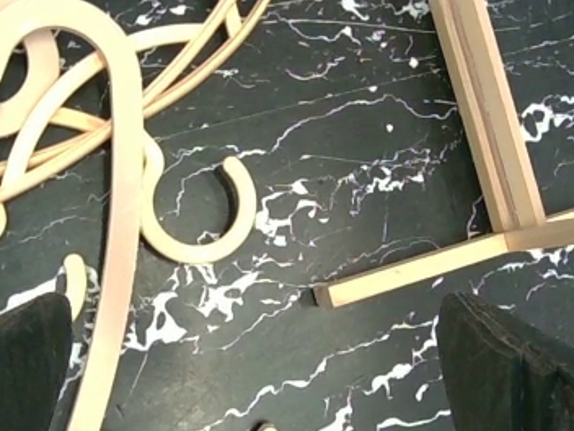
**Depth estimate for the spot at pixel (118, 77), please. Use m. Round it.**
Around 0.32 meters.

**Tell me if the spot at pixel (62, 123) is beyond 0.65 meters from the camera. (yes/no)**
No.

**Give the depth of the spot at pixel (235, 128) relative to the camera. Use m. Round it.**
Around 0.38 meters.

